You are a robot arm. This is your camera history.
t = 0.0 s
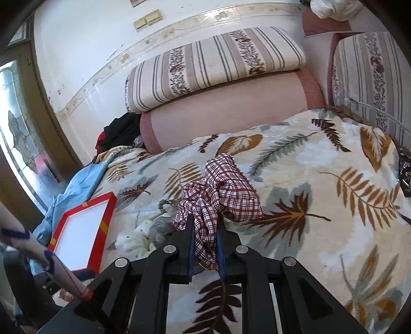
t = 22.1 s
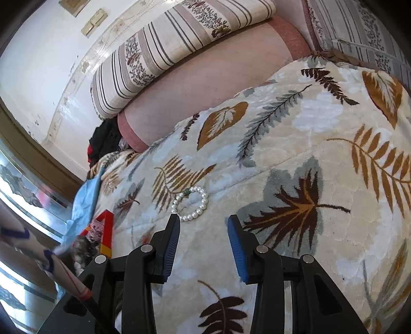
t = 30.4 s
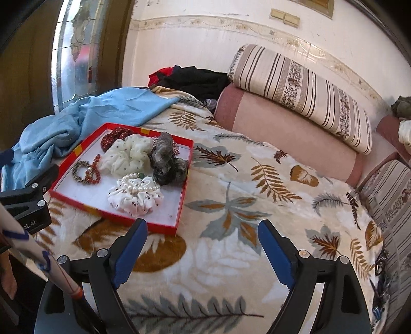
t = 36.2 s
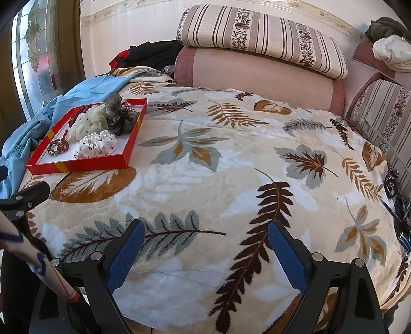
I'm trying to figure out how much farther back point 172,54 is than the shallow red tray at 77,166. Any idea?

Looks like 17.8 inches.

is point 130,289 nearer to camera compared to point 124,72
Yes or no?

Yes

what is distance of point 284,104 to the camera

That's 22.0 inches.

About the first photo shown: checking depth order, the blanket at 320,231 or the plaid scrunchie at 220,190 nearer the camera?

The plaid scrunchie, I think.

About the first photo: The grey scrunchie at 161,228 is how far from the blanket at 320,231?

That's roughly 8.4 inches.

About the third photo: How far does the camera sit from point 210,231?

That's 10.0 inches.

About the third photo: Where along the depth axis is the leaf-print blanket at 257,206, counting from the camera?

Around 12.8 inches.

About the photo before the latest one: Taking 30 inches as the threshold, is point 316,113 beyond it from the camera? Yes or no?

No

